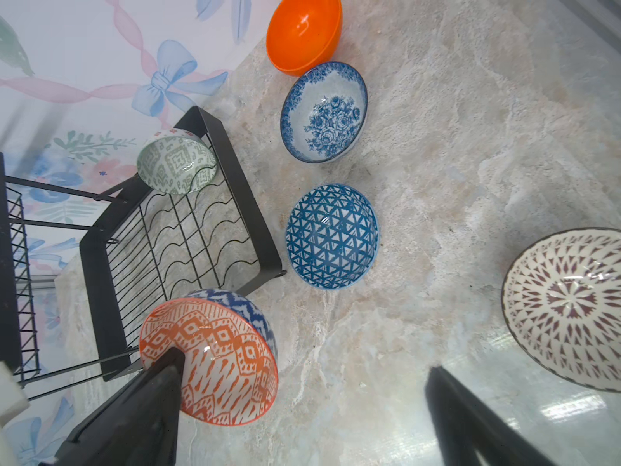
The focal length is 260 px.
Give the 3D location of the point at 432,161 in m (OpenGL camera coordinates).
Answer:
(0.144, 0.080, -0.316)

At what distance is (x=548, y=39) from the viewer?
10.93 inches

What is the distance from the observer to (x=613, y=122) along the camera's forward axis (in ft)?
0.824

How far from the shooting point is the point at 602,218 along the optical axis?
0.249 meters

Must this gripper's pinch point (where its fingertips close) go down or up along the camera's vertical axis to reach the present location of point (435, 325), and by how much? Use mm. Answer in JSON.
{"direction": "down", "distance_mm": 48}

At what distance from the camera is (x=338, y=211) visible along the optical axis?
0.347 metres

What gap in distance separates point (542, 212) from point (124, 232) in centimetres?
69.2

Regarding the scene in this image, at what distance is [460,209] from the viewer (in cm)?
29.9

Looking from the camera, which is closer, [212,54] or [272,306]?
[272,306]

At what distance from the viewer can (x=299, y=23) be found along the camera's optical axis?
37.3 cm

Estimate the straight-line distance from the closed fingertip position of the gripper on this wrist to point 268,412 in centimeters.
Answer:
35.8

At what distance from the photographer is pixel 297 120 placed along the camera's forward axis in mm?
366

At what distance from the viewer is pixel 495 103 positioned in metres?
0.293

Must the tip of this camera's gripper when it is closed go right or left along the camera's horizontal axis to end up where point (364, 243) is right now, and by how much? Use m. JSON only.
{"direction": "right", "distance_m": 0.070}

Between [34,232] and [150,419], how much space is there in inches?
31.34

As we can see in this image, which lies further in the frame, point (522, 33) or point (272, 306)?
point (272, 306)

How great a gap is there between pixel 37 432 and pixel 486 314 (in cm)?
95.9

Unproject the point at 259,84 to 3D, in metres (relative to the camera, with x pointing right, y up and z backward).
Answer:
(-0.088, 0.238, -0.446)

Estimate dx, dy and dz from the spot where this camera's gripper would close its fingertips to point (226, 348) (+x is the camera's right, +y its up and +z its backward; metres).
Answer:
(-0.078, -0.055, -0.157)

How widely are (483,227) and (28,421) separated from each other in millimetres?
997

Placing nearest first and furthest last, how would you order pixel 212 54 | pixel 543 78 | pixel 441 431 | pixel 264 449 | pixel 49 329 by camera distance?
pixel 441 431 → pixel 543 78 → pixel 264 449 → pixel 212 54 → pixel 49 329

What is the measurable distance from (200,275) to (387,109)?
0.376 m

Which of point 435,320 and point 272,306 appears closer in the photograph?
point 435,320

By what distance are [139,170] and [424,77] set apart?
1.387 ft

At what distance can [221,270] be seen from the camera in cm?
42.4

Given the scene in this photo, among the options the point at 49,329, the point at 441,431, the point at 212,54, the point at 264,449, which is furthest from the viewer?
the point at 49,329

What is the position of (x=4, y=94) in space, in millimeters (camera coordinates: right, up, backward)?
(-445, 189, -366)
